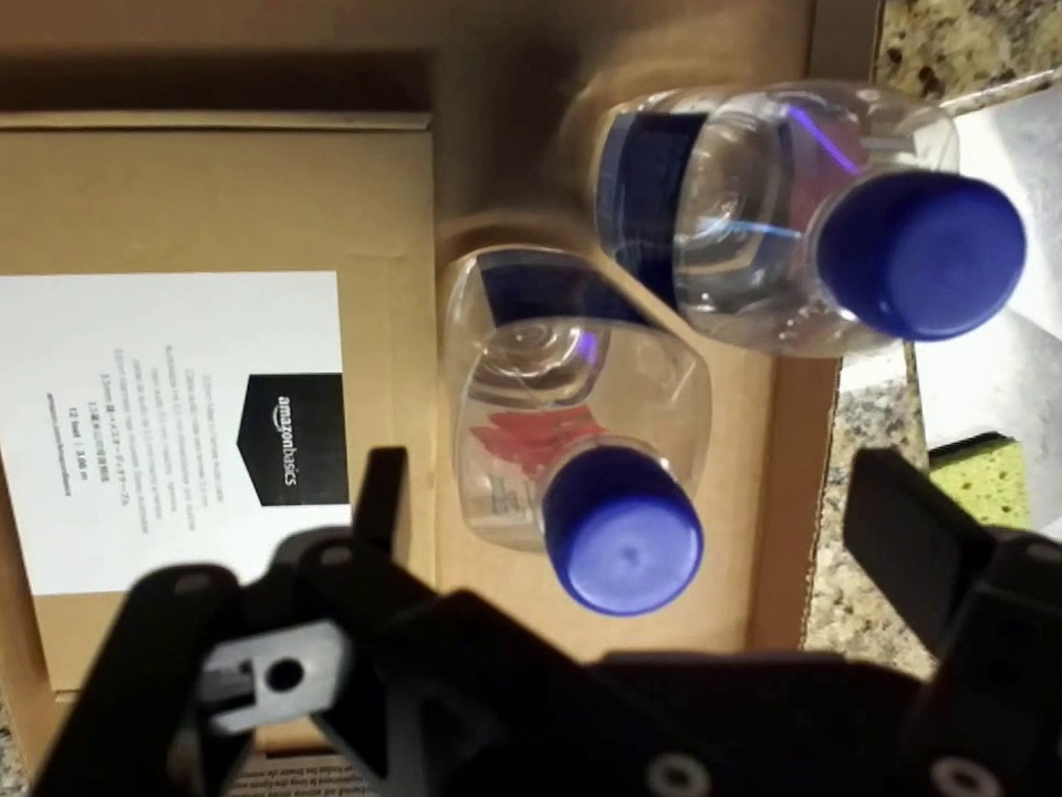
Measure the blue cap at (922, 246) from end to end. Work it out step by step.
Real span ~ 2.8 cm
Edge pixels: (896, 335), (944, 173)
Span in pixels = sqrt((944 - 896)**2 + (335 - 173)**2) = 169 px
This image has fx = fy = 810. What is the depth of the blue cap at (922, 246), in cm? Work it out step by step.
Distance = focal length * real span / span in pixels = 810 * 2.8 / 169 = 13.4 cm
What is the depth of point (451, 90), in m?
0.296
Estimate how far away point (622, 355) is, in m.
0.198
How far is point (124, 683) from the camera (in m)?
0.089
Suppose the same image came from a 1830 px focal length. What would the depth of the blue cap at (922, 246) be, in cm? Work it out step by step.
Distance = focal length * real span / span in pixels = 1830 * 2.8 / 169 = 30.3 cm
